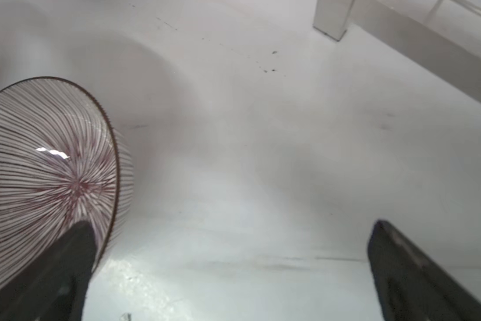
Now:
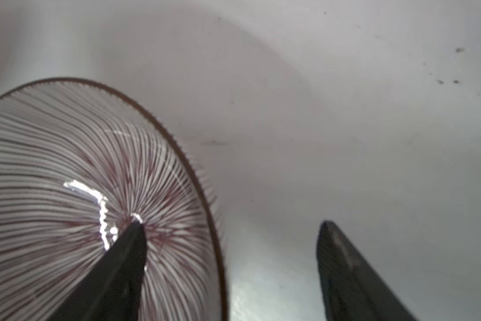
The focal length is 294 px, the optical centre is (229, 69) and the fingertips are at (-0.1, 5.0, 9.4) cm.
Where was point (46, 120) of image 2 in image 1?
[24, 112]
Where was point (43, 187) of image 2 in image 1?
[19, 163]
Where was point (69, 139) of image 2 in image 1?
[37, 127]
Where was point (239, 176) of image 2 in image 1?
[152, 144]
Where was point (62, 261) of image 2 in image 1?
[31, 214]
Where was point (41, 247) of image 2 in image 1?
[16, 205]
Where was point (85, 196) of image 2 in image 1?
[47, 169]
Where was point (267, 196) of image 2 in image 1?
[168, 154]
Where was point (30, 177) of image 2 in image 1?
[10, 155]
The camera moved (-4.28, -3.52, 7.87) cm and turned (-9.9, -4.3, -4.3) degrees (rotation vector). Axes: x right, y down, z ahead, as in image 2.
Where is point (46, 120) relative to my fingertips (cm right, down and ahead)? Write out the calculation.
Match in image 1: (24, 112)
Lens distortion: small
Corrected for the turn = (24, 112) rotated by (9.9, 4.3, 4.3) degrees = (56, 46)
Disparity in y = 46 - 120 = -74 px
Pixels from centre = 46 - 69 = -23 px
Depth = (focal length × move down - pixels from centre × move ahead) / disparity = (294 × (-3.52) - (-23) × 7.87) / (-74) = (-1034.88 - (-181.01)) / (-74) = -853.87 / (-74) = 11.5 cm
Right of the camera = (x - centre x) × depth / focal length = (46 - 229) × 11.5 / 294 = -7.2 cm
Down from the camera = (y - centre y) × depth / focal length = (120 - 69) × 11.5 / 294 = 2.0 cm
Offset = (right, down, depth) - fingertips = (-7.2, 2.0, 11.5) - (-0.1, 5.0, 9.4) = (-7.1, -3.0, 2.1) cm
If I closed now, would that point be between the fingertips? no
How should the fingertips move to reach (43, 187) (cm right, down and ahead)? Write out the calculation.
Match in image 1: (19, 163)
Lens distortion: small
Corrected for the turn = (19, 163) rotated by (9.9, 4.3, 4.3) degrees = (53, 93)
Disparity in y = 93 - 187 = -94 px
Pixels from centre = 93 - 69 = 24 px
Depth = (focal length × move down - pixels from centre × move ahead) / disparity = (294 × (-3.52) - 24 × 7.87) / (-94) = (-1034.88 - 188.88) / (-94) = -1223.76 / (-94) = 13.0 cm
Right of the camera ≈ -8.2 cm
Down from the camera ≈ 4.9 cm
Offset = (right, down, depth) - fingertips = (-8.2, 4.9, 13.0) - (-0.1, 5.0, 9.4) = (-8.1, -0.1, 3.6) cm
If I closed now, would that point be between the fingertips? no
